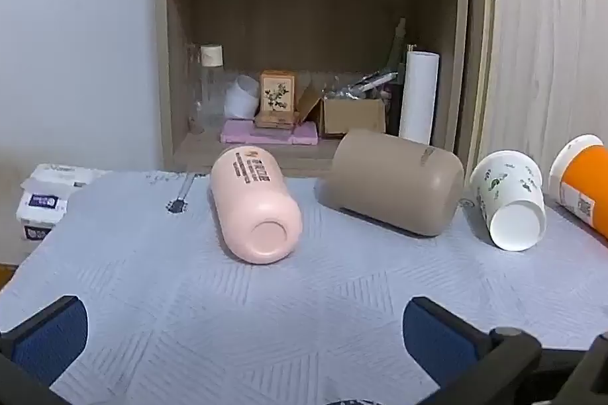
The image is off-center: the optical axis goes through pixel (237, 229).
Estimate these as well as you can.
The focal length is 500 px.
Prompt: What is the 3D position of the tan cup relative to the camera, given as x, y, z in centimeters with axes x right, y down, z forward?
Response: (12.9, -0.5, 39.3)

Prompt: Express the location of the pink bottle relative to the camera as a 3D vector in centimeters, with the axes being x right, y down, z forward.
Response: (1.1, 1.2, 35.5)

